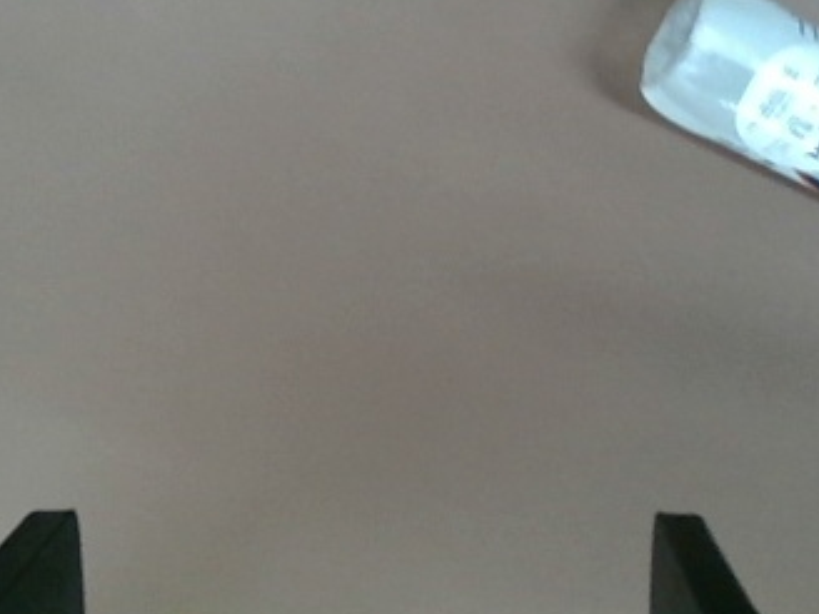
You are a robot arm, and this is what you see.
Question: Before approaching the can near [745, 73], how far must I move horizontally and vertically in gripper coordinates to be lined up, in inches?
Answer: You'd move 6.4 inches right and 3.8 inches up.

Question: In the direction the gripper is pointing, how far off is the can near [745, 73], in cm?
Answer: Approximately 30.7 centimetres.

